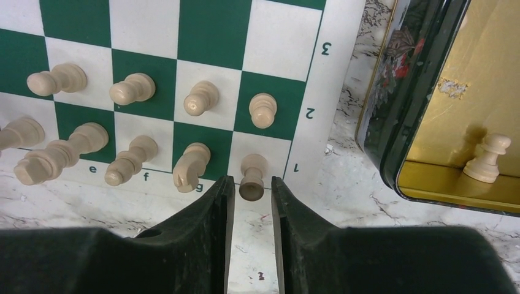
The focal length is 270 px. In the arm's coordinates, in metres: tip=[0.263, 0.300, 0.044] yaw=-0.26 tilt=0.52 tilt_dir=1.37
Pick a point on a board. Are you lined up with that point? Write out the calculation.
Board: pixel (259, 46)
Where the gripper would land: (252, 182)
Offset right in the image: about 0.004 m
Offset up in the image: about 0.071 m
Image right, in the arm's axes = (cos(yaw), sin(yaw)) = (cos(-0.26), sin(-0.26)) = (0.966, -0.257)
Image up, in the arm's axes = (-sin(yaw), cos(yaw)) = (0.257, 0.966)
Move = offset right * image right + offset up * image up = 0.004 * (0.966, -0.257) + 0.071 * (0.257, 0.966) = (0.022, 0.068) m
Goal = tip + move = (0.263, 0.300) + (0.022, 0.068) = (0.285, 0.368) m
Distance to move = sqrt(0.022^2 + 0.068^2) = 0.071 m
Lined up (within 0.02 m)? 0.071 >= 0.02, so no
